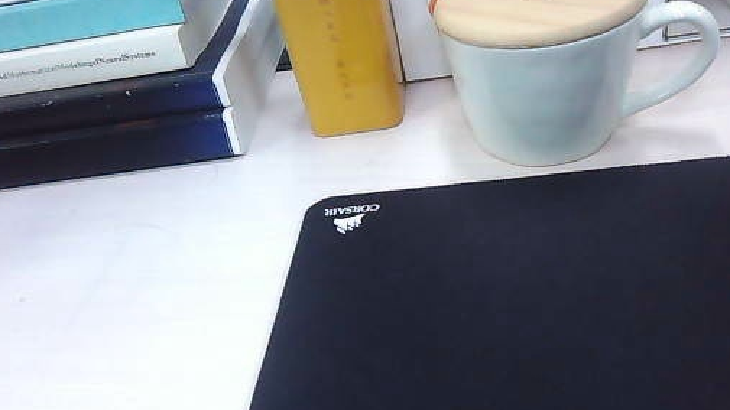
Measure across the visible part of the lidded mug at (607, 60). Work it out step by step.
Real span ~ 13.0 cm
Endpoints: (450, 63), (713, 59)
Apparent span = sqrt((713 - 450)**2 + (63 - 59)**2) = 263 px
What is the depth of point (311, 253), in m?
0.316
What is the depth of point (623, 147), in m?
0.343
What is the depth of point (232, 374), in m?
0.270
